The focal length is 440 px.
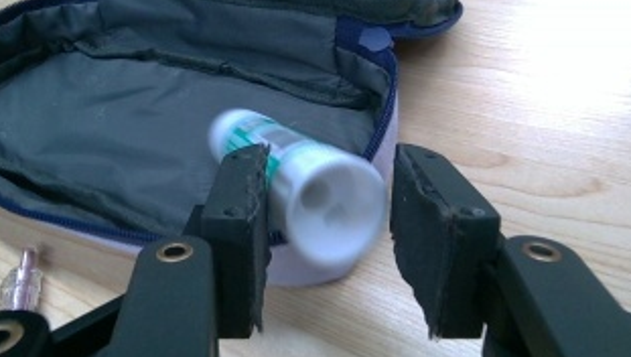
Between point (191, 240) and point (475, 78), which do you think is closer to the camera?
point (191, 240)

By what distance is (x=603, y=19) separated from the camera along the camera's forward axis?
0.22m

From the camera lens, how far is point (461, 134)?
0.19m

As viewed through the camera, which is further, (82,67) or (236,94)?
(82,67)

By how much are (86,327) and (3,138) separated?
185 millimetres

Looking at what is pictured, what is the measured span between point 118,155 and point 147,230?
47mm

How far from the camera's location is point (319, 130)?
0.635 ft

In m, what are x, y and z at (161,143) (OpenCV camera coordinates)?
(-0.071, -0.016, 0.200)

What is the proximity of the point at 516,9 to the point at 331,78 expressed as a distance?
0.11 metres

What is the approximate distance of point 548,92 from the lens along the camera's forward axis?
201 millimetres

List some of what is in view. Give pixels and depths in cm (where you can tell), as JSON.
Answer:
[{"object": "green label", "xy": [250, 130]}, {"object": "pen", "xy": [19, 280], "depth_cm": 16.9}, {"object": "dark grey pencil case", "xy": [141, 102], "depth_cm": 22.1}]

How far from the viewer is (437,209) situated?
0.254 feet

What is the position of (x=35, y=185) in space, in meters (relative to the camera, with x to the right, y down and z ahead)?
(-0.123, 0.003, 0.187)

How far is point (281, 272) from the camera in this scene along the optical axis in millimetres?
156

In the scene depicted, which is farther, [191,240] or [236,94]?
[236,94]

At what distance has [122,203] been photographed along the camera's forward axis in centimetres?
18.2

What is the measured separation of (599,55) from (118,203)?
228mm

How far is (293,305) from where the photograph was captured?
16.1 centimetres
